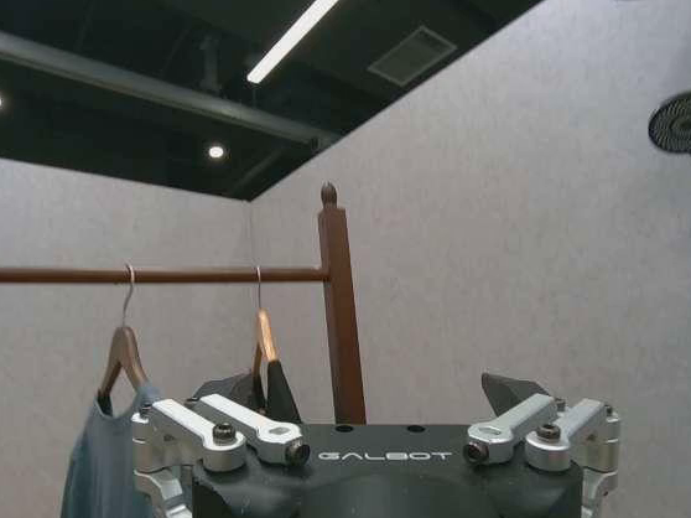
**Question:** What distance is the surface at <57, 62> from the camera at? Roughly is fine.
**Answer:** About 343 cm

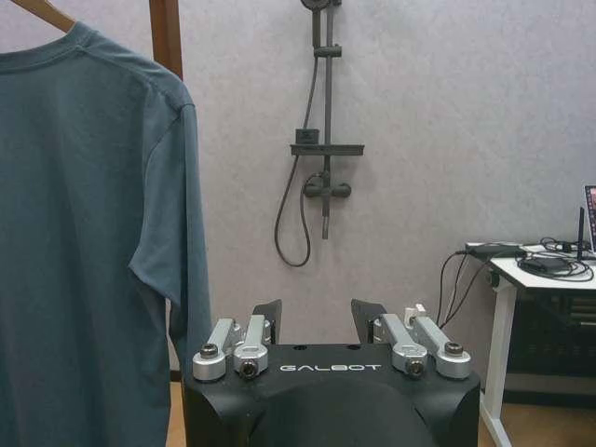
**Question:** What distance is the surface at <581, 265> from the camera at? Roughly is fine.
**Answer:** About 115 cm

